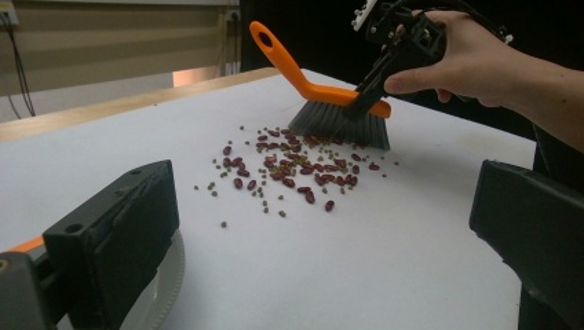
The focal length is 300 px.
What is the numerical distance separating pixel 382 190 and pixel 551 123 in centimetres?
17.7

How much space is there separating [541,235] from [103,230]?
3.82 inches

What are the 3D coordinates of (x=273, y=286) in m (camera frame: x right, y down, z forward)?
(-0.014, 0.090, 0.220)

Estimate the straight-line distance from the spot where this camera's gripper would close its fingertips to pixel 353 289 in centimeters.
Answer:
15.1

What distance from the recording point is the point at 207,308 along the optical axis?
0.656ft

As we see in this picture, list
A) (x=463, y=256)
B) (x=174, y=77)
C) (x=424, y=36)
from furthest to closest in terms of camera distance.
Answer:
(x=174, y=77) > (x=424, y=36) > (x=463, y=256)

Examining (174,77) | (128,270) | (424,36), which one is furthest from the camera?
(174,77)

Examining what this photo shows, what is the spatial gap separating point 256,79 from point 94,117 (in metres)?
0.357

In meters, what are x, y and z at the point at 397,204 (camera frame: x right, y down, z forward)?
(0.113, 0.042, 0.321)

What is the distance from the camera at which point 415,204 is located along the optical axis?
1.066ft

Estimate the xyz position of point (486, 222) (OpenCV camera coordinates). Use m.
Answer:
(0.057, 0.017, 0.087)

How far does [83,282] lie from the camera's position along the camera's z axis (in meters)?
0.056

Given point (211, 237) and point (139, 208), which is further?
point (211, 237)

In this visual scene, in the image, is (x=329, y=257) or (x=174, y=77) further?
(x=174, y=77)

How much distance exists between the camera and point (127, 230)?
66mm

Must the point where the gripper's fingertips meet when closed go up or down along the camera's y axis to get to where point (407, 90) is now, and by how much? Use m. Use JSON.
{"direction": "up", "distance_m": 0.082}

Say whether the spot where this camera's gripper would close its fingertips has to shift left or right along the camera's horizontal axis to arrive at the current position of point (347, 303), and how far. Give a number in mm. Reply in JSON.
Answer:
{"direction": "right", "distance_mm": 30}

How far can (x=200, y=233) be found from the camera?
255 millimetres

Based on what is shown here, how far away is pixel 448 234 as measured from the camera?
290 millimetres

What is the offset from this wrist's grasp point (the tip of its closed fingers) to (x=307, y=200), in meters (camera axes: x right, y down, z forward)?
(0.006, 0.034, 0.195)

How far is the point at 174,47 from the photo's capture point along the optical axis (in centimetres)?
163.3

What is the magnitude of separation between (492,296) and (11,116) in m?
1.685

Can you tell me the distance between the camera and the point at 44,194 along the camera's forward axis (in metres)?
0.273

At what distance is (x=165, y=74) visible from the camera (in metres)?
1.666

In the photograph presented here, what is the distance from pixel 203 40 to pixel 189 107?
1.464 metres

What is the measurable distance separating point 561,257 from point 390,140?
0.404m

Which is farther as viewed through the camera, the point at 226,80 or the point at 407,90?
the point at 226,80
